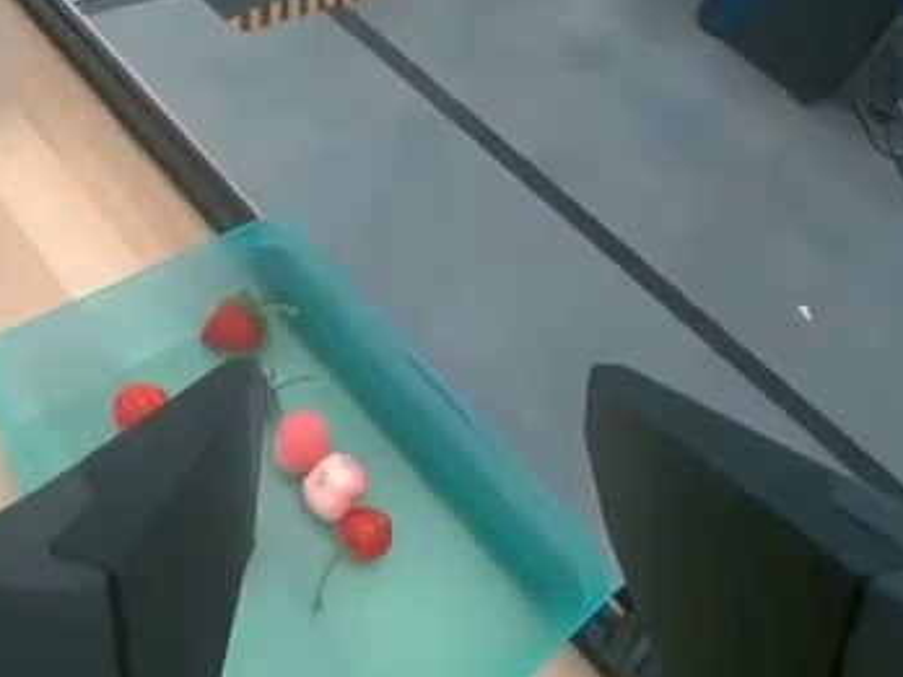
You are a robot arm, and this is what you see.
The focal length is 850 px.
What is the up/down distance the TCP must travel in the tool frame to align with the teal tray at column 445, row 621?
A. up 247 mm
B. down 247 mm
B.
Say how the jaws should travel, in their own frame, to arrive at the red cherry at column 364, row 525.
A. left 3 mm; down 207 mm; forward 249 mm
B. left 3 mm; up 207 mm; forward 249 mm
A.
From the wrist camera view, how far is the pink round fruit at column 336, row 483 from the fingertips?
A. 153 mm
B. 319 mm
B.
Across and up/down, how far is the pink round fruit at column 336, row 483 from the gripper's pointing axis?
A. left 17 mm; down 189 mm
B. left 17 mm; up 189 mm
A.
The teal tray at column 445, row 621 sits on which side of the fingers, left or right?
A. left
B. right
B.
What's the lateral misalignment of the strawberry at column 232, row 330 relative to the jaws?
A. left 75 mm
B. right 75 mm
A.
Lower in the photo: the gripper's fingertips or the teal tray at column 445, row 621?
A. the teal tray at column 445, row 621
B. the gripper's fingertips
A.
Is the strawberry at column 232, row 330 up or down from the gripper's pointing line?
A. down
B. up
A.
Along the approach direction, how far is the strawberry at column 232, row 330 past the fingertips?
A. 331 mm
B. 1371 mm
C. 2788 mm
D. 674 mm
A.
